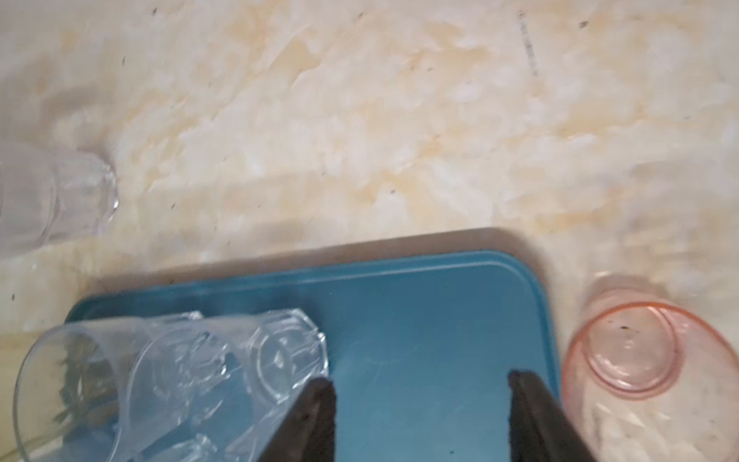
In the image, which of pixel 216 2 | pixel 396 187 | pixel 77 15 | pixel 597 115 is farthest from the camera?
pixel 77 15

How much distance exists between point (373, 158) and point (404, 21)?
0.092 m

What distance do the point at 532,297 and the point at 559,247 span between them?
0.033 metres

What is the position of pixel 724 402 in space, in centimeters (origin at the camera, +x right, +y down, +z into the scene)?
(19.3, 8.6, 25.0)

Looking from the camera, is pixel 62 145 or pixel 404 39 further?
pixel 62 145

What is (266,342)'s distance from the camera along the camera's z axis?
1.119 ft

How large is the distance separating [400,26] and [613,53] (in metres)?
0.140

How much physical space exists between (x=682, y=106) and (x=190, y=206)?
34.9 cm

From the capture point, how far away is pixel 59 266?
43.3cm

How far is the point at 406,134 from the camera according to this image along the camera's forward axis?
0.309 meters

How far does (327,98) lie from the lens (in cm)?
33.0

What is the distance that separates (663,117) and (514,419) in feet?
0.763

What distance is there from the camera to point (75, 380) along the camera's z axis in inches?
13.33

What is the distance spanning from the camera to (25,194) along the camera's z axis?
33.6 centimetres

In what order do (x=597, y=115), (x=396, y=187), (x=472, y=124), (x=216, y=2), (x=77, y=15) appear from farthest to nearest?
(x=77, y=15) → (x=216, y=2) → (x=396, y=187) → (x=472, y=124) → (x=597, y=115)

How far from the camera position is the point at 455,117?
296mm

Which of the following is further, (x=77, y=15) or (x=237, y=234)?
(x=77, y=15)

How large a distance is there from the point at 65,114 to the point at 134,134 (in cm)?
8.0

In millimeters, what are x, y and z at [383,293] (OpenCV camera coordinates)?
(11, 36, 318)

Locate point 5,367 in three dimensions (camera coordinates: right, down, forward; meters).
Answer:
(-0.223, 0.075, 0.329)

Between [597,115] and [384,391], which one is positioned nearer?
[597,115]

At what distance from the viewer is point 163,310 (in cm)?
38.7

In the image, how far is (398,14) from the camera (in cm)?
30.7
